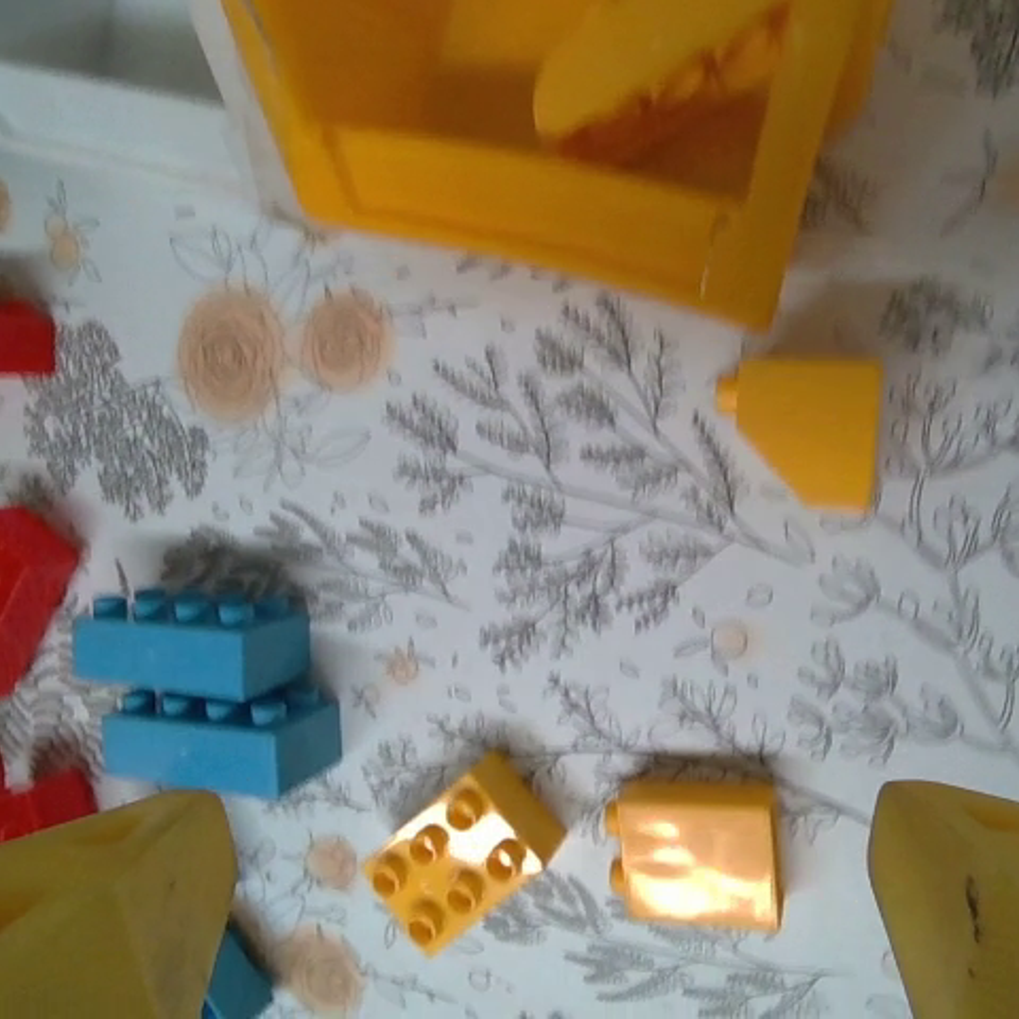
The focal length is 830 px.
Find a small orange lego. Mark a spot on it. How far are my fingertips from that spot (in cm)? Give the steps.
Where the fingertips would meet: pixel (551, 824), depth: about 9.3 cm
Small orange lego: pixel (697, 860), depth: about 20.4 cm
Forward = object depth - fingertip depth = 20.4 - 9.3 = 11.1 cm
Right of the fingertips: about 3.7 cm
Down from the fingertips: about 5.1 cm
Distance = sqrt(forward^2 + right^2 + down^2) = sqrt(11.1^2 + 3.7^2 + 5.1^2) = 12.8 cm
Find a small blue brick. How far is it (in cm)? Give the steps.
Position in the image: (230, 648)
Opposite edges: (76, 635), (309, 654)
Apparent size = sqrt((309 - 76)^2 + (654 - 635)^2) = 234 px
Real size: about 6.9 cm
Distance = focal length * real size / apparent size = 830 * 6.9 / 234 = 24.5 cm
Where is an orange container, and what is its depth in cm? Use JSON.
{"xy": [395, 100], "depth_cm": 21.1}
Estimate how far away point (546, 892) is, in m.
0.23
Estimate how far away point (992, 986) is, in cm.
7.0
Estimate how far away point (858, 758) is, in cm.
20.4
